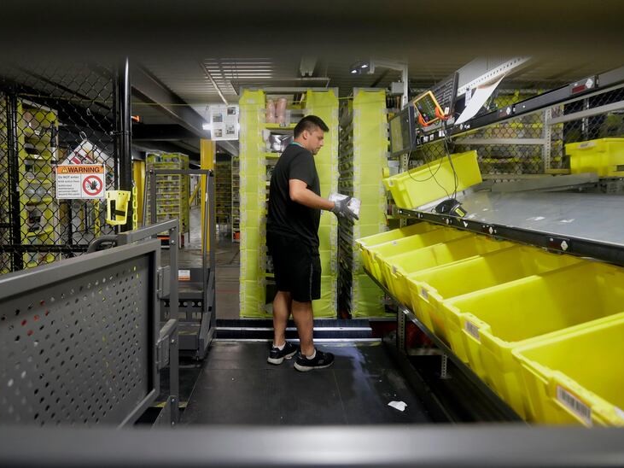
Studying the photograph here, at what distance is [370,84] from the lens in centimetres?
655

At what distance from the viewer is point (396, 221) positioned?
479 cm

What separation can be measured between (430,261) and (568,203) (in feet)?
3.34

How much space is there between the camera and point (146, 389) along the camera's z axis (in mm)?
1601

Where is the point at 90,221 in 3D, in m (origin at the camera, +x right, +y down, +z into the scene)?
(-5.70, -0.32, 10.85)

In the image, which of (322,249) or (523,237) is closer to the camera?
(523,237)

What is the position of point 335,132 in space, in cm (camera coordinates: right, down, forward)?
(25, -107, 441)

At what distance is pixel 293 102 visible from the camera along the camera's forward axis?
4889 millimetres

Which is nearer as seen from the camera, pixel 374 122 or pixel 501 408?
pixel 501 408

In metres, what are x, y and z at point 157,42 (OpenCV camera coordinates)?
(-0.17, -0.21, 0.46)

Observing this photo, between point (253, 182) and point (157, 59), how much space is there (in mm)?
3995

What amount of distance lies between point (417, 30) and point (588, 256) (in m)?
1.39

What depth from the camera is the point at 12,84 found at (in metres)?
4.13

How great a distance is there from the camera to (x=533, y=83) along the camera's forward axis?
19.6 ft

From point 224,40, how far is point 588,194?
271cm

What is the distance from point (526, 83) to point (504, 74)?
4.36 meters

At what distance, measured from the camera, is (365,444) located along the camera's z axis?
0.31m

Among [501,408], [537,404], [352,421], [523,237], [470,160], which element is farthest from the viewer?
[470,160]

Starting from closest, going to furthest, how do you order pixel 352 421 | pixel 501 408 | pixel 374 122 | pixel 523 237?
1. pixel 501 408
2. pixel 523 237
3. pixel 352 421
4. pixel 374 122

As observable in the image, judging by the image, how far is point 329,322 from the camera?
4497mm

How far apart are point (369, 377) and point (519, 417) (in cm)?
228

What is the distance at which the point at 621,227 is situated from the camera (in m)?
1.56

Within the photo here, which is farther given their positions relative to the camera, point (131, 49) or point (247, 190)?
point (247, 190)
